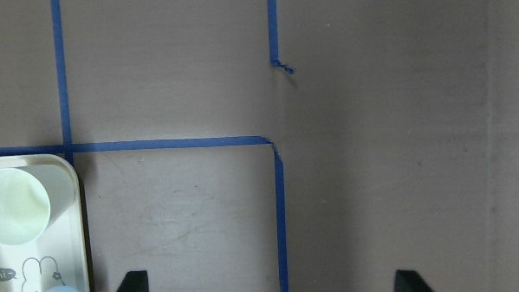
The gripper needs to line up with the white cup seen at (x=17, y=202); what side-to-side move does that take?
27.6 centimetres to the left
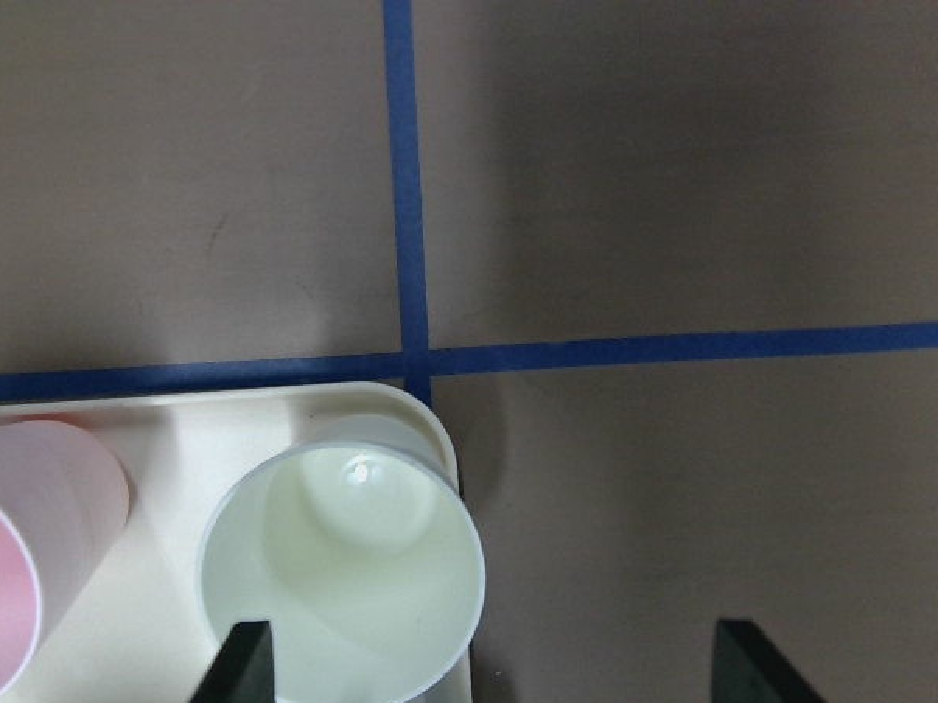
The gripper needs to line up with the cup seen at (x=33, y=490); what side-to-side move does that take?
12.9 centimetres to the left
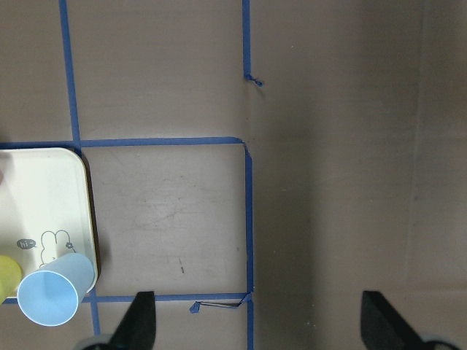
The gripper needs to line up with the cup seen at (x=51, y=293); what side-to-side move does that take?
27.4 centimetres to the left
